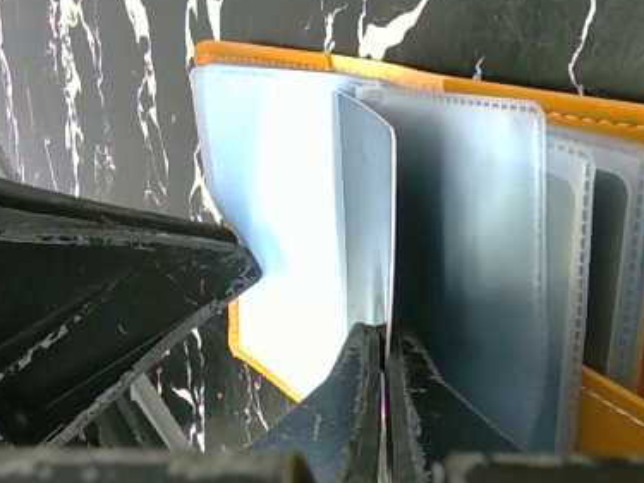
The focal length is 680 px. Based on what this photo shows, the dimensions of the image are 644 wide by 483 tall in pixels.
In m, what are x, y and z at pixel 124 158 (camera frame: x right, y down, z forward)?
(-0.083, -0.035, 0.298)

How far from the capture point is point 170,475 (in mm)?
35

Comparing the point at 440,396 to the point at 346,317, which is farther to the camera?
the point at 346,317

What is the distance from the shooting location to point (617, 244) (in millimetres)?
99

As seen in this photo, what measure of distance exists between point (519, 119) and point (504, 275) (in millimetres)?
27

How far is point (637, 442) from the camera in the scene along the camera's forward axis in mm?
101

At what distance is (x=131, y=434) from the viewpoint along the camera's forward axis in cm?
37.3

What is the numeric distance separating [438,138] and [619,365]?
51 millimetres

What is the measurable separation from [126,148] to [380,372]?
213mm

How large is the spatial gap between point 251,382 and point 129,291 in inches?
2.81

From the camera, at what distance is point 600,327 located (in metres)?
0.104

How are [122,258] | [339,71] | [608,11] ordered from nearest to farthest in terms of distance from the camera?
1. [608,11]
2. [339,71]
3. [122,258]

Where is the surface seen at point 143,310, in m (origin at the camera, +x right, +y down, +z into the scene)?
(-0.048, 0.019, 0.190)

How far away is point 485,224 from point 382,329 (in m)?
0.036

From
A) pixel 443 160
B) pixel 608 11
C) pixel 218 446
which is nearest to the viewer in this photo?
pixel 608 11

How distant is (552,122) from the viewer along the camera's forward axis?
107 mm

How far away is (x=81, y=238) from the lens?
0.577ft

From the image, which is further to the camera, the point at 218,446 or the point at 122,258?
the point at 218,446

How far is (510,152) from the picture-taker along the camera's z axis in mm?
108

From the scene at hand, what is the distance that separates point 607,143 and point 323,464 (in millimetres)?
62

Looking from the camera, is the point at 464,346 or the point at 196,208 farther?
the point at 196,208

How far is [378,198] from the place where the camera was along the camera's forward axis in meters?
0.143

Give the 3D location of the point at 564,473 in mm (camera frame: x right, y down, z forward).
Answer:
(12, 12, 33)
